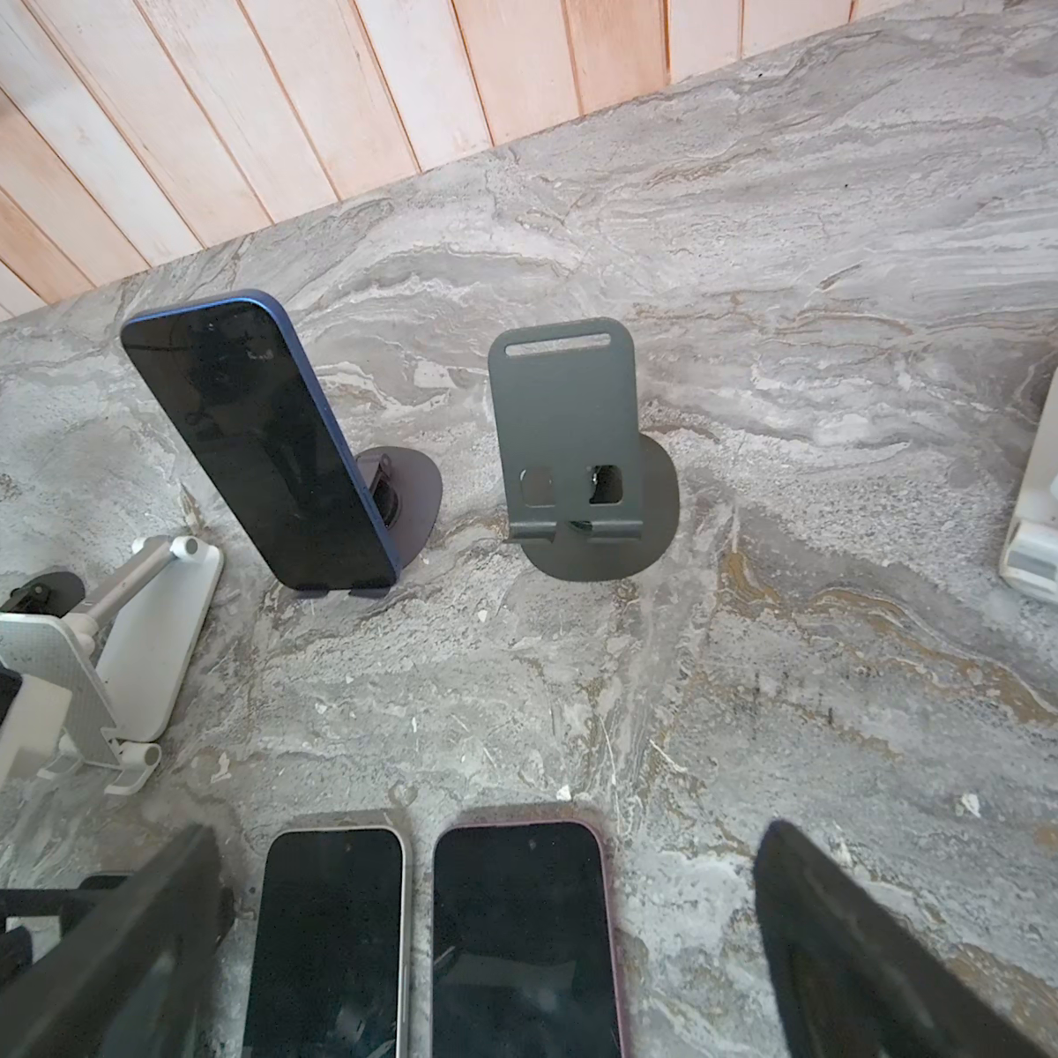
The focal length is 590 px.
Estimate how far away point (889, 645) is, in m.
0.23
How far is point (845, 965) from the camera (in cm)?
7.5
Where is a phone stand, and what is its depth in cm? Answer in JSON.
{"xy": [587, 475], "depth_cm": 24.4}
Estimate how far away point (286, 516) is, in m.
0.28
